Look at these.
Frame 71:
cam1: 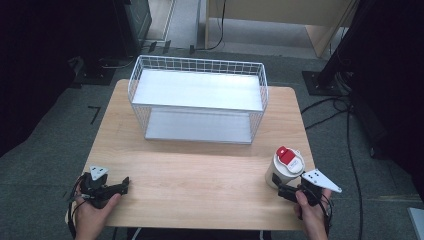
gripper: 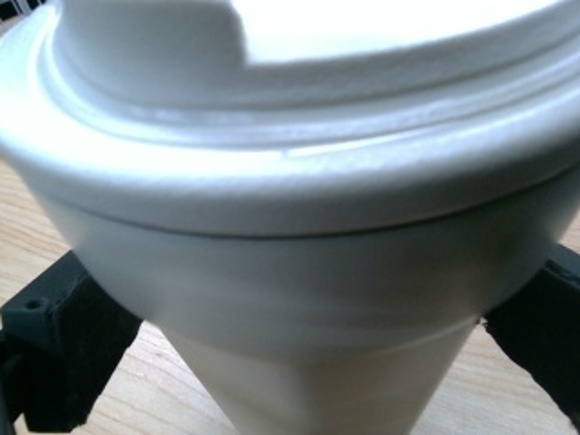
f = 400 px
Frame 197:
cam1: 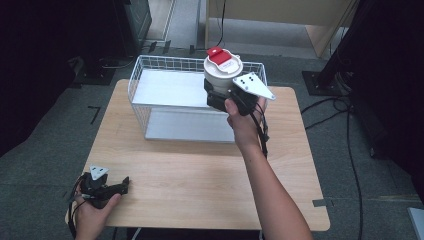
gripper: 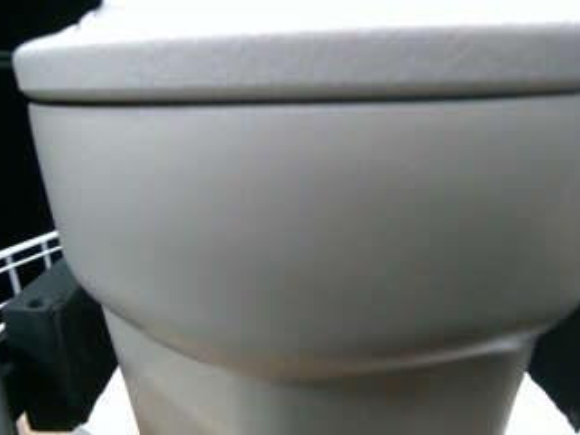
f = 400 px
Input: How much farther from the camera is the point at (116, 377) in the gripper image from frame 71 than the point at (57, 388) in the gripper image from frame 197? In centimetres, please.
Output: 9.8 cm
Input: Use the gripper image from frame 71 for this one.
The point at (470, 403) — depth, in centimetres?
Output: 14.7 cm
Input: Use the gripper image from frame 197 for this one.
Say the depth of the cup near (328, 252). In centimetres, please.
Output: 4.3 cm
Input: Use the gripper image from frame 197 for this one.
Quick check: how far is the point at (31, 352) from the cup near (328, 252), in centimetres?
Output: 6.0 cm
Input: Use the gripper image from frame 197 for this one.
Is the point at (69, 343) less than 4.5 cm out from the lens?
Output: no
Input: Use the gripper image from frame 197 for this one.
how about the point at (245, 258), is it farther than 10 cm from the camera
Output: no
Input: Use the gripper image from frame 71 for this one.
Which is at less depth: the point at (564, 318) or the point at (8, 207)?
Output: the point at (564, 318)
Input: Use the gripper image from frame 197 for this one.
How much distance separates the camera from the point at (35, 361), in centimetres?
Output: 6.9 cm
